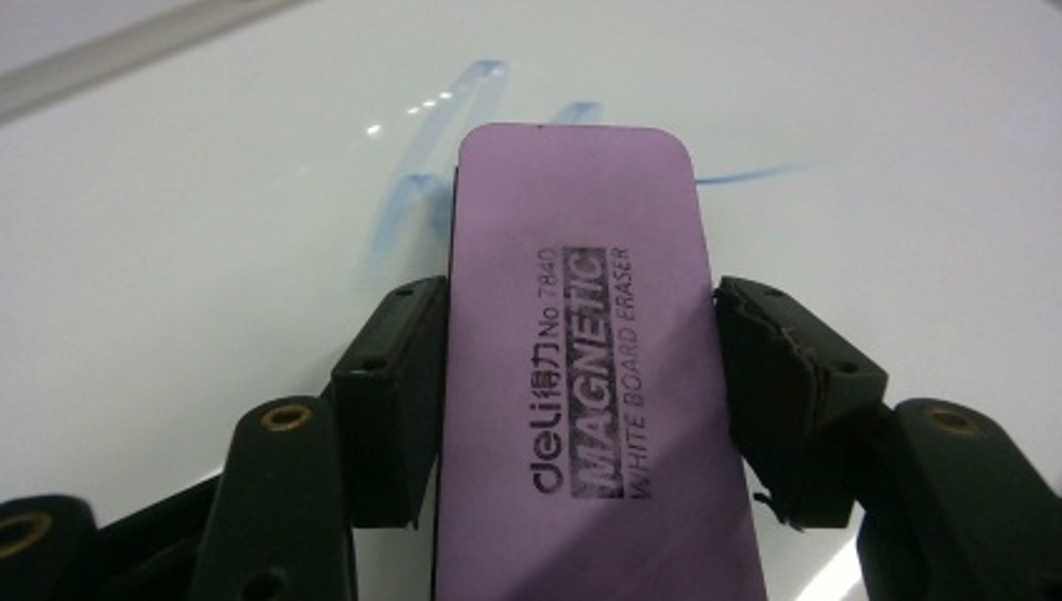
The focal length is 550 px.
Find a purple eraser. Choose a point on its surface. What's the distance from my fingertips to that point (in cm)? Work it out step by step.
Where the fingertips would meet: at (577, 337), depth ~ 11.4 cm
Purple eraser: at (594, 494), depth ~ 7.8 cm
Ahead = object depth - fingertip depth = 7.8 - 11.4 = -3.6 cm
Right of the fingertips ~ 0.0 cm
Down from the fingertips ~ 2.0 cm
Straight-line distance = sqrt(ahead**2 + right**2 + down**2) = sqrt((-3.6)**2 + 0.0**2 + 2.0**2) = 4.1 cm
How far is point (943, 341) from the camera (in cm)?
13.6
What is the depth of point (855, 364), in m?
0.07
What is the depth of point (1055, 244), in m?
0.15
